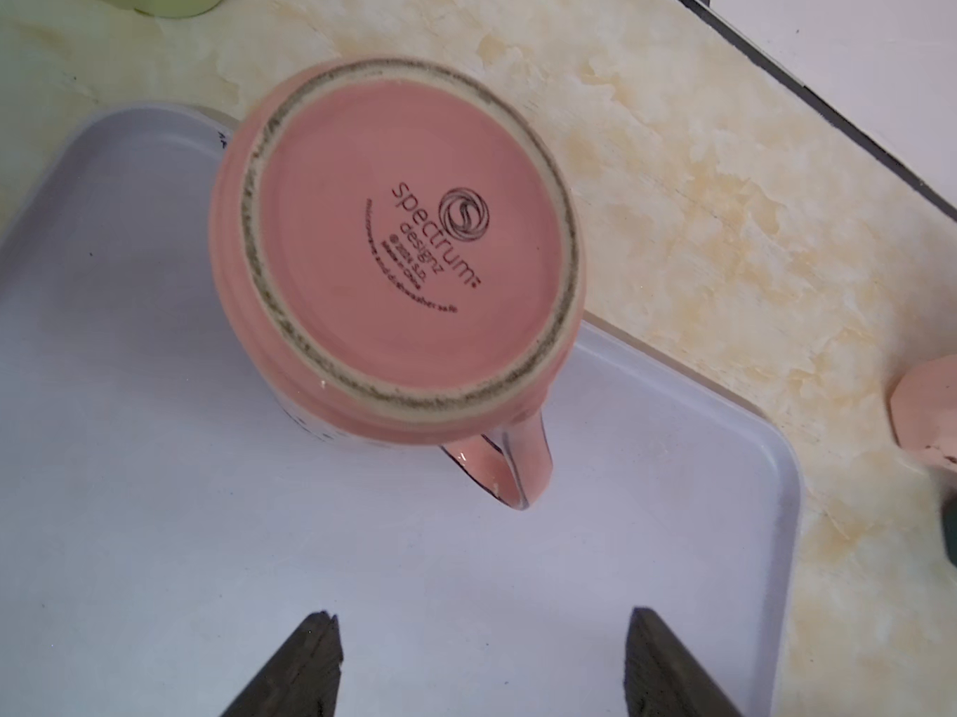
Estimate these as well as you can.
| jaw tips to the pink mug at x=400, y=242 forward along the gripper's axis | 3.6 cm. |
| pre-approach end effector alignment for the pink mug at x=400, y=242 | 1.5 cm left, then 6.7 cm up. |
